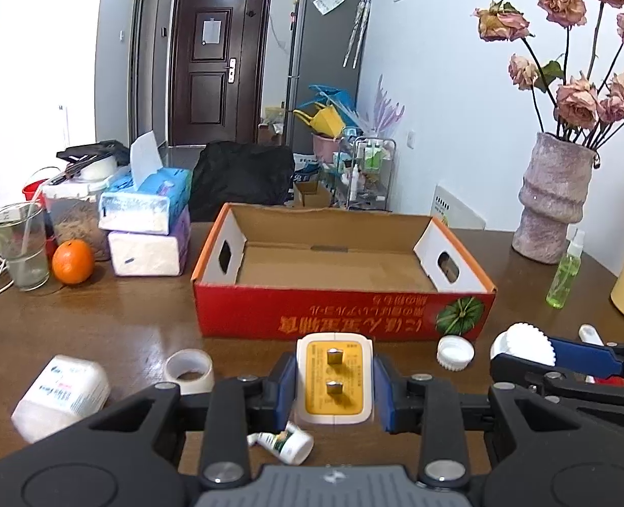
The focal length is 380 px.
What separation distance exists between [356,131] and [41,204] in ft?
6.949

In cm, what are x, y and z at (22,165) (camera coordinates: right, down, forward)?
(-221.6, -68.5, 220.2)

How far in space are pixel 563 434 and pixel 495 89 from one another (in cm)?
139.5

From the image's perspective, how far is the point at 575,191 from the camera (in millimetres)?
544

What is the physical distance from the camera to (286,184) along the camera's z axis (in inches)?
65.75

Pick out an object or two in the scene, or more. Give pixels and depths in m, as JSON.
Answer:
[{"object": "tape roll", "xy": [189, 370], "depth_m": 0.331}, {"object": "small white cap", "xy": [456, 352], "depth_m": 0.372}, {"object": "green spray bottle", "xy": [563, 275], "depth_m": 0.470}, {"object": "small white tube", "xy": [287, 442], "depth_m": 0.253}, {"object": "tissue packet", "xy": [62, 397], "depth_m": 0.238}, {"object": "white charger plug", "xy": [334, 377], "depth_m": 0.132}]

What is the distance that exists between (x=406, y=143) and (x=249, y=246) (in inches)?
62.73

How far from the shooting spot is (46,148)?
2202 millimetres

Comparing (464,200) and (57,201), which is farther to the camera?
(464,200)

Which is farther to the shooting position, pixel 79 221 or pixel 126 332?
pixel 79 221

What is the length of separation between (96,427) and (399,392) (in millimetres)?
81

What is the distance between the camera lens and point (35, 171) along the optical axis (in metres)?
2.252

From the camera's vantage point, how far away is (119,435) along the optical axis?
65mm

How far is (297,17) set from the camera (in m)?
2.548

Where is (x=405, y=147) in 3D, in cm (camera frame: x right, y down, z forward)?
(50.0, -57.5, 195.1)

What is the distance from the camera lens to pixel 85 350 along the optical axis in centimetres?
34.5

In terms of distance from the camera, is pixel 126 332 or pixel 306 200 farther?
pixel 306 200

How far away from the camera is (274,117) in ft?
13.844
